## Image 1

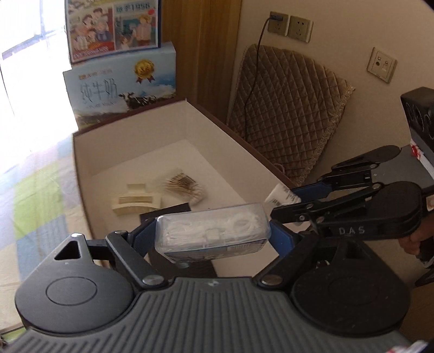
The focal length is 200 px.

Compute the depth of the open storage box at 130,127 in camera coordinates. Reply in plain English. The z-distance from the camera to the open storage box at 130,127 is 14.4 inches.
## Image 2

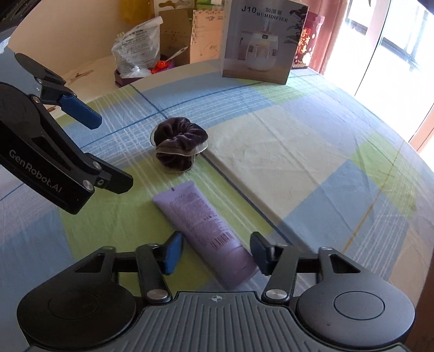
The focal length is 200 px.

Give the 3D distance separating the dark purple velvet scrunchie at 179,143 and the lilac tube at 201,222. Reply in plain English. Taking depth into account, the dark purple velvet scrunchie at 179,143 and the lilac tube at 201,222 are 3.0 inches apart.
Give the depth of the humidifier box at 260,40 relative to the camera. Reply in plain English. In camera coordinates, the humidifier box at 260,40 has a depth of 11.1 inches.
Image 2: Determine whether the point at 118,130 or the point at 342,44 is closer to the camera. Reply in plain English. Of the point at 118,130 and the point at 342,44, the one in front from the camera's view is the point at 118,130.
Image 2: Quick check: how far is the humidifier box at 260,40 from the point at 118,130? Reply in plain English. The Euclidean distance from the humidifier box at 260,40 to the point at 118,130 measures 11.0 inches.
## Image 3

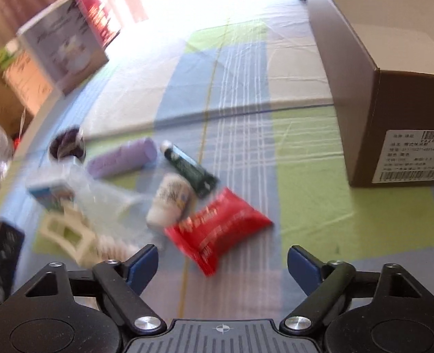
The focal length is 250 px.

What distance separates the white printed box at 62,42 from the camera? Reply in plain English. In camera coordinates, the white printed box at 62,42 has a depth of 15.7 inches.
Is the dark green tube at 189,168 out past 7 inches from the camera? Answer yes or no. yes
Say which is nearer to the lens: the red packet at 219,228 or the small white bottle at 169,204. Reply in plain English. Of the red packet at 219,228 and the small white bottle at 169,204, the shallower in depth is the red packet.
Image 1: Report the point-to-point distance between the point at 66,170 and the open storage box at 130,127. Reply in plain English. In the real scene, the point at 66,170 and the open storage box at 130,127 are separated by 8.0 inches, point to point.
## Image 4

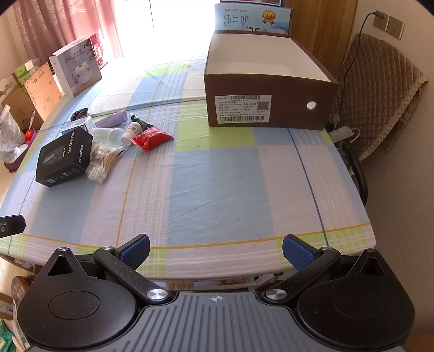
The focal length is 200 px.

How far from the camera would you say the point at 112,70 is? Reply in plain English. Seen from the camera, the point at 112,70 lies at a depth of 25.1 inches.
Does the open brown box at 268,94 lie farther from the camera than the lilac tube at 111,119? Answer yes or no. no
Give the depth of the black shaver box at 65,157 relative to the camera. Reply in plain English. The camera is separated from the black shaver box at 65,157 by 11.5 inches.
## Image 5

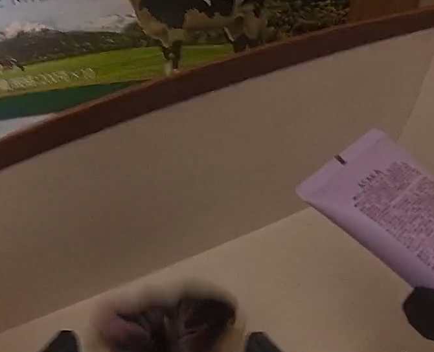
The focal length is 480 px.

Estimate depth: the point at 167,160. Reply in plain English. Seen from the camera, the point at 167,160 lies at a depth of 6.7 inches.
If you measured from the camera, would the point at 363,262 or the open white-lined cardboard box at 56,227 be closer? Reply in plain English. Comparing the point at 363,262 with the open white-lined cardboard box at 56,227, the nearer to the camera is the open white-lined cardboard box at 56,227.
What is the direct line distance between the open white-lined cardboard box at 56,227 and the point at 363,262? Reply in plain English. The real-world distance between the open white-lined cardboard box at 56,227 and the point at 363,262 is approximately 6.0 inches.
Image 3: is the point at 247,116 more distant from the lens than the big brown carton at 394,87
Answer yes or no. yes
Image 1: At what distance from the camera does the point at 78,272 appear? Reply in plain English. The point at 78,272 sits 2.2 inches from the camera.
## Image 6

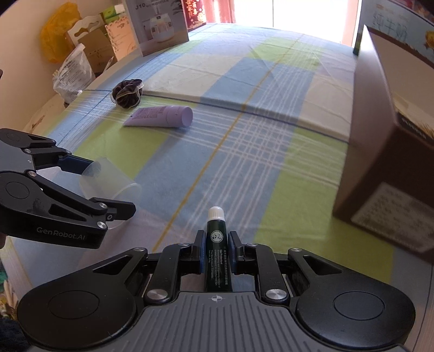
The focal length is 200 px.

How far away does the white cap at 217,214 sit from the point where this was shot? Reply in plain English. The white cap at 217,214 lies at roughly 5.5 inches from the camera.
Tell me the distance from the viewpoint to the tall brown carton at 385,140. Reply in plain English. From the lens, the tall brown carton at 385,140 is about 3.3 inches away.
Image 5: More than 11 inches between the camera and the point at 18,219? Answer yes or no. no
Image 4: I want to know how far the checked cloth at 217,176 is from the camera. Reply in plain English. By my estimate, the checked cloth at 217,176 is 12.8 inches from the camera.
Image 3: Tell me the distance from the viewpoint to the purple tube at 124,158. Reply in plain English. The distance between the lens and the purple tube at 124,158 is 10.4 inches.
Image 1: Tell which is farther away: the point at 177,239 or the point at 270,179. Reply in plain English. Depth comparison of the point at 177,239 and the point at 270,179: the farther is the point at 270,179.
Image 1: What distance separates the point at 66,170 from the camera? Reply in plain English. The point at 66,170 appears at a camera distance of 15.3 inches.
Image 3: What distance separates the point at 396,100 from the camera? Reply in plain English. The distance between the camera and the point at 396,100 comes out to 4.5 inches.
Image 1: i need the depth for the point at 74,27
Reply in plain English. The depth of the point at 74,27 is 11.0 inches.
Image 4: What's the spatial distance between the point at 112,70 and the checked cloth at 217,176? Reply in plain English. A straight line from the point at 112,70 to the checked cloth at 217,176 would be 26.8 inches long.
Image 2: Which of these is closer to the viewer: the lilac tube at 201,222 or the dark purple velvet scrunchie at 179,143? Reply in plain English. Depth-wise, of the lilac tube at 201,222 and the dark purple velvet scrunchie at 179,143, the nearer is the lilac tube.
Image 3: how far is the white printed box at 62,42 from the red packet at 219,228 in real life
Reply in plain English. The segment joining the red packet at 219,228 and the white printed box at 62,42 has a length of 19.1 inches.
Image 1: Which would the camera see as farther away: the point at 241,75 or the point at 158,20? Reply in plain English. Of the pair the point at 241,75 and the point at 158,20, the one farther out is the point at 241,75.
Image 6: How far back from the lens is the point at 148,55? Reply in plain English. Seen from the camera, the point at 148,55 lies at a depth of 16.7 inches.
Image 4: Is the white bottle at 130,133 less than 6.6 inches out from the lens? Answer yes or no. no
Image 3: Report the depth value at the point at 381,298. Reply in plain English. From where the picture was taken, the point at 381,298 is about 2.3 inches away.
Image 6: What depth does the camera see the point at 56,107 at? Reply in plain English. The estimated depth of the point at 56,107 from the camera is 41.8 inches.
